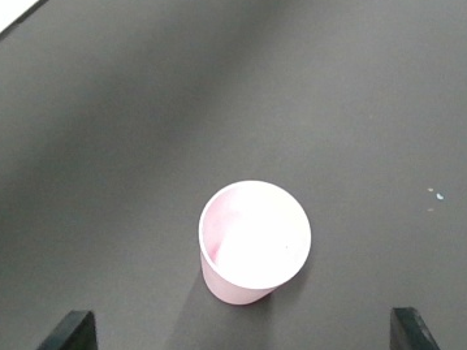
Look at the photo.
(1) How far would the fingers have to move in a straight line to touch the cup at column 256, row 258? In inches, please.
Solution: 9.6
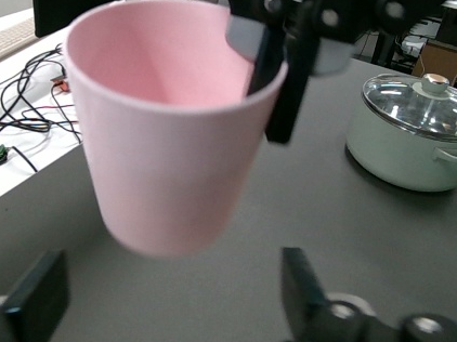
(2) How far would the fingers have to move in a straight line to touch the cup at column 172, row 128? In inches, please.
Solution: 2.6
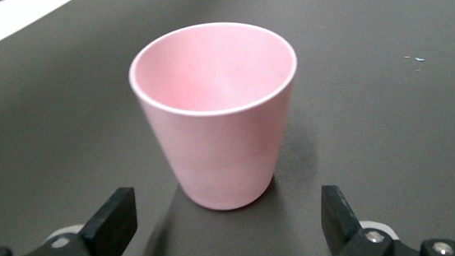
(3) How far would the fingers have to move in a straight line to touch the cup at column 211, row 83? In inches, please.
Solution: 2.8
